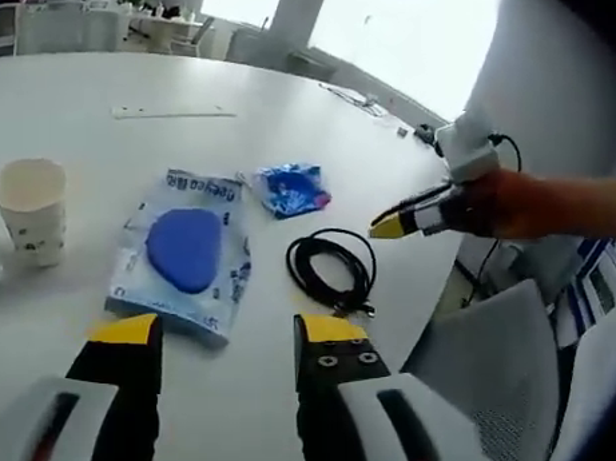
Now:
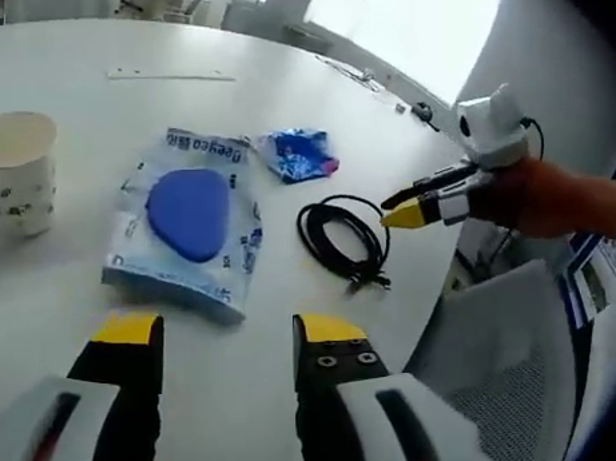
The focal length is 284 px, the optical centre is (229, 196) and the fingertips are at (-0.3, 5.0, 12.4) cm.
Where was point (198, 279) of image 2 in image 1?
[189, 308]
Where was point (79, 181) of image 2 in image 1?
[87, 217]
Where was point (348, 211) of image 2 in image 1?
[336, 244]
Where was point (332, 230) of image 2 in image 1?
[319, 262]
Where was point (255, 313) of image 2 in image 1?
[241, 337]
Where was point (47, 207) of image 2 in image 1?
[58, 243]
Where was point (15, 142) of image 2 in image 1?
[31, 189]
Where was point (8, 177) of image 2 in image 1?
[25, 218]
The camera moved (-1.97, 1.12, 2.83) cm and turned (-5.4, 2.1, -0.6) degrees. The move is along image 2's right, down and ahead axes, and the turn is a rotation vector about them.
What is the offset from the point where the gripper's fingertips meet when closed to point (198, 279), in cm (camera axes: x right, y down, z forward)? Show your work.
In image 1: (189, 308)
Lens distortion: too large to triangulate
Estimated depth ≈ 20.8 cm
Right of the camera ≈ -2.3 cm
Down from the camera ≈ 6.3 cm
From the fingertips = (right, down, depth) - fingertips = (-2.3, 6.3, 20.8) - (-0.3, 5.0, 12.4) = (-2.0, 1.3, 8.4) cm
Between the fingers? no
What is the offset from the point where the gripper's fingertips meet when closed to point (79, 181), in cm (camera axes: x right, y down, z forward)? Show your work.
In image 1: (87, 217)
Lens distortion: too large to triangulate
Estimated depth ≈ 25.1 cm
Right of the camera ≈ -14.7 cm
Down from the camera ≈ -1.5 cm
From the fingertips = (right, down, depth) - fingertips = (-14.7, -1.5, 25.1) - (-0.3, 5.0, 12.4) = (-14.4, -6.5, 12.7) cm
Between the fingers? no
